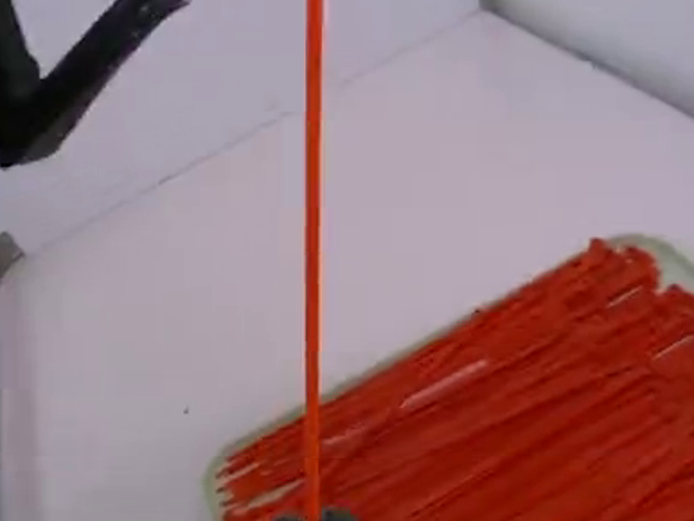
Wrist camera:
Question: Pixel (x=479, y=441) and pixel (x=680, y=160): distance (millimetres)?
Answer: approximately 305 millimetres

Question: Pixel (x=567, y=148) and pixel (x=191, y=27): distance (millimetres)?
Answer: approximately 400 millimetres

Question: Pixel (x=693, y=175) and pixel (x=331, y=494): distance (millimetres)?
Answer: approximately 380 millimetres

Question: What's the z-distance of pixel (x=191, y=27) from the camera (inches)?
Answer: approximately 29 inches

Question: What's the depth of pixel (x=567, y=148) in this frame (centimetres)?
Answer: approximately 65 centimetres

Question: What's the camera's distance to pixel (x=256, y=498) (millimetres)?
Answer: approximately 475 millimetres

